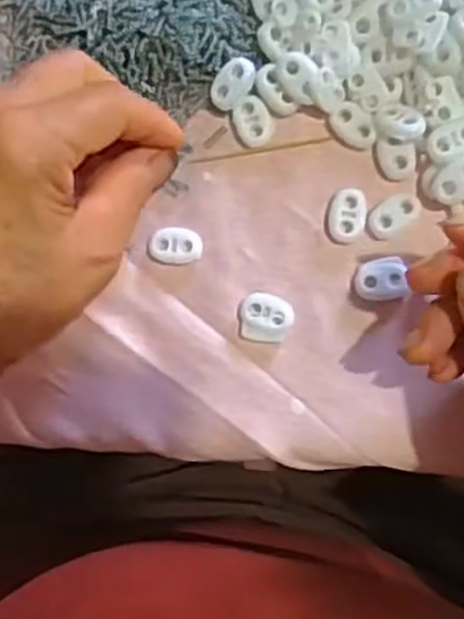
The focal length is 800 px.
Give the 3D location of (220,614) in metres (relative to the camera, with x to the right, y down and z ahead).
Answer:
(-0.005, 0.120, 0.312)

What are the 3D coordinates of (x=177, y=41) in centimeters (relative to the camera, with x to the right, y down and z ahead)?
(-2.3, -11.2, 33.6)

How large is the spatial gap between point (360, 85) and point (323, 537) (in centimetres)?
23.2

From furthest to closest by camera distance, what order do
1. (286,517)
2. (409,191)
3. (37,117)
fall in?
1. (286,517)
2. (409,191)
3. (37,117)

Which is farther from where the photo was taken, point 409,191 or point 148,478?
point 148,478

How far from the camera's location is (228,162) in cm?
34.4

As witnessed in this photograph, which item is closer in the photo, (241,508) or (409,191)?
(409,191)

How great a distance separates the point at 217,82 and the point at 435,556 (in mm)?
271

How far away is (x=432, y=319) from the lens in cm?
28.0

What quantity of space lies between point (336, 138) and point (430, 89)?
43mm

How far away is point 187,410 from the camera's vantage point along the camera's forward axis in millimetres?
338

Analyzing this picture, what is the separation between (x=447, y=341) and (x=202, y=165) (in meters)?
0.132

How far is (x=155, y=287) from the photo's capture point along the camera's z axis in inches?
13.53

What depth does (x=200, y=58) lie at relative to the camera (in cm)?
33.8

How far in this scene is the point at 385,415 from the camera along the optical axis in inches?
12.82

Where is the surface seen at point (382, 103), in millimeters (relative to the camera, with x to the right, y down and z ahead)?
(62, -85, 328)

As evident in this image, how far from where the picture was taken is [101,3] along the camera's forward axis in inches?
13.13

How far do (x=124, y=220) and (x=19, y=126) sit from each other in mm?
56

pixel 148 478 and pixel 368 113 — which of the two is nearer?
pixel 368 113

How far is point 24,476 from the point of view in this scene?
46.4 centimetres

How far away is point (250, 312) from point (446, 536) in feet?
0.606

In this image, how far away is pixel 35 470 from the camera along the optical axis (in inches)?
18.21

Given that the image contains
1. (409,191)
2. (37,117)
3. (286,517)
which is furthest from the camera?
(286,517)
